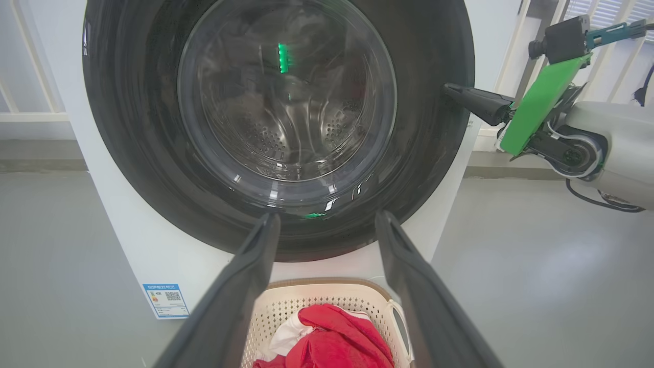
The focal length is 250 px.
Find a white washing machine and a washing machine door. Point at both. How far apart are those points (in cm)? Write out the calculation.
White washing machine: at (153, 247), depth ≈ 44.0 cm
Washing machine door: at (429, 128), depth ≈ 35.3 cm
Offset across the image ≈ 49.4 cm
Depth offset = 44.0 − 35.3 = 8.7 cm
Total distance = √(offset across the image² + depth offset²) = √(49.4² + 8.7²) = 50.2 cm
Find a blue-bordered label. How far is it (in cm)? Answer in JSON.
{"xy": [165, 299], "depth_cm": 51.2}
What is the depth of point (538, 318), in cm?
63.2
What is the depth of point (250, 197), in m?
0.428
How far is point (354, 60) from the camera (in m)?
0.336
